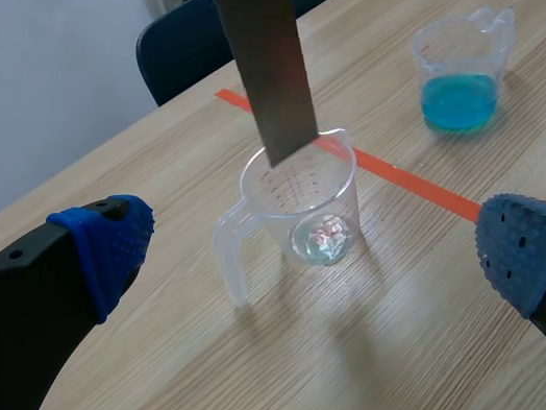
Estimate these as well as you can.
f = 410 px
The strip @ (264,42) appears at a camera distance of 21.0 centimeters.
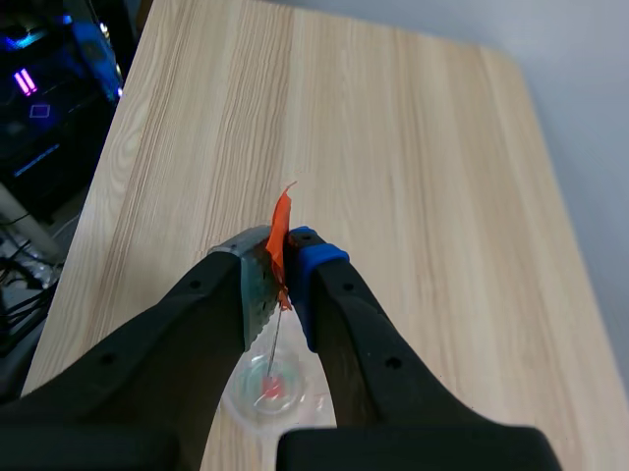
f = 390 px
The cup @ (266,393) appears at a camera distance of 35.0 centimeters.
